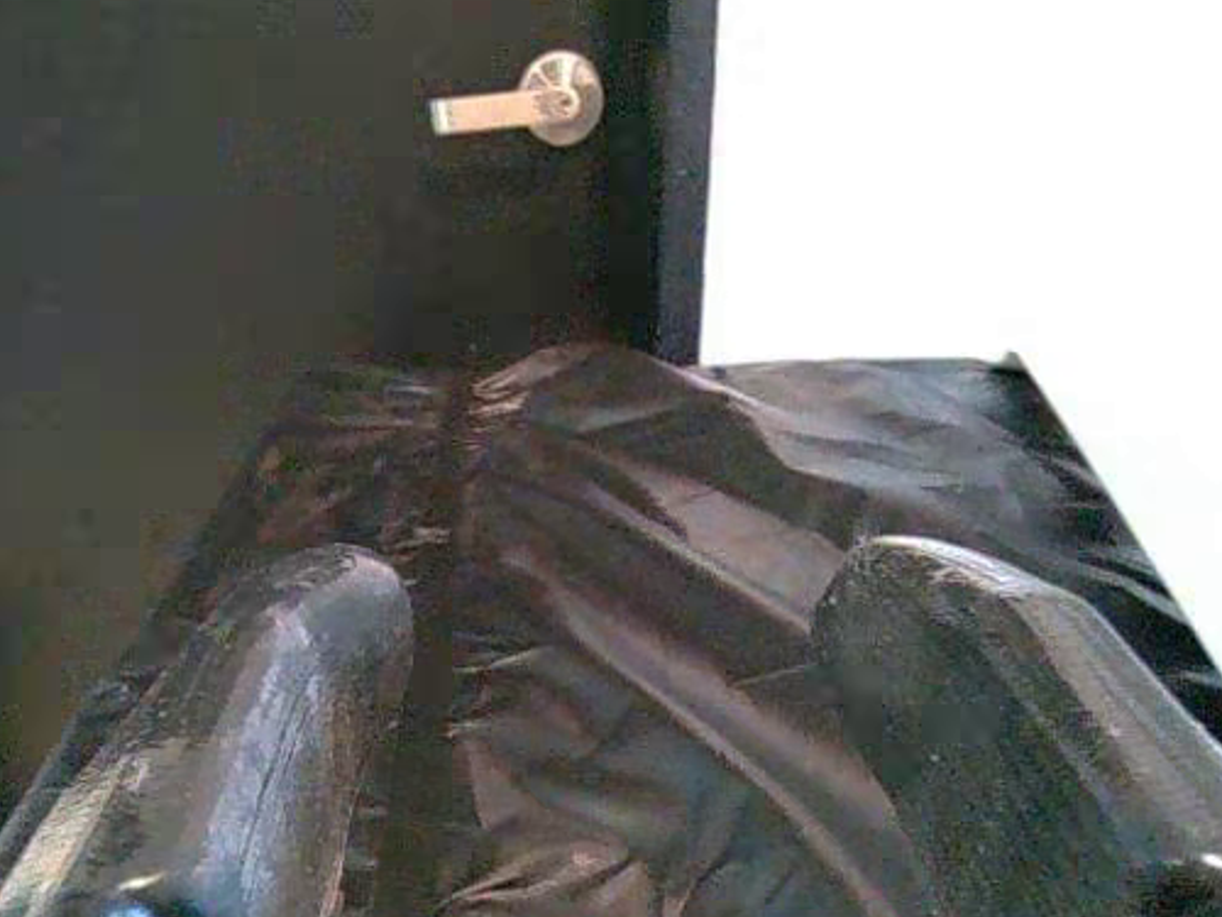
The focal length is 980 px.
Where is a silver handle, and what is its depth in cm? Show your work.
Location: (524, 103)
Endpoints: (433, 97), (602, 97)
Apparent span = 602 − 433 = 169 px
Actual span ≈ 13.0 cm
Distance from the camera = focal length × actual span / apparent span = 980 × 13.0 / 169 = 75.4 cm
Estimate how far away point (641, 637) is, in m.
0.348
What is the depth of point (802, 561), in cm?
40.2
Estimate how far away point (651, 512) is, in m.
0.440
